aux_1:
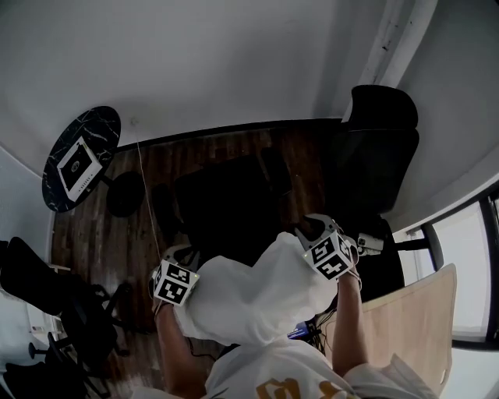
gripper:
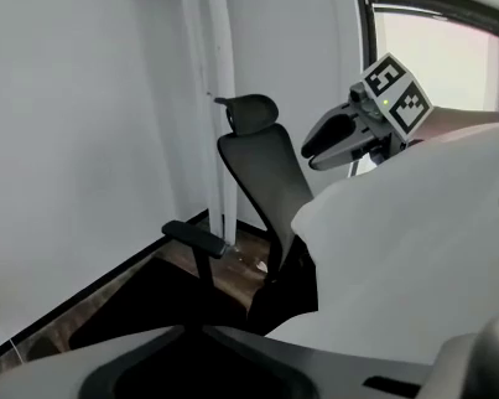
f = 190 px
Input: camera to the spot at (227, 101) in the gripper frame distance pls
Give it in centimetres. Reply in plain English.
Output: Somewhere near 65.0cm.
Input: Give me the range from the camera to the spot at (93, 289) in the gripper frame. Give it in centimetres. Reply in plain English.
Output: 93.0cm from the camera.
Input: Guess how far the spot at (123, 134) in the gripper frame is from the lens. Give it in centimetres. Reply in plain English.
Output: Depth: 99.8cm.
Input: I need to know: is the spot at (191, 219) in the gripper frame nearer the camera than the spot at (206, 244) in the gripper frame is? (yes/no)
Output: no
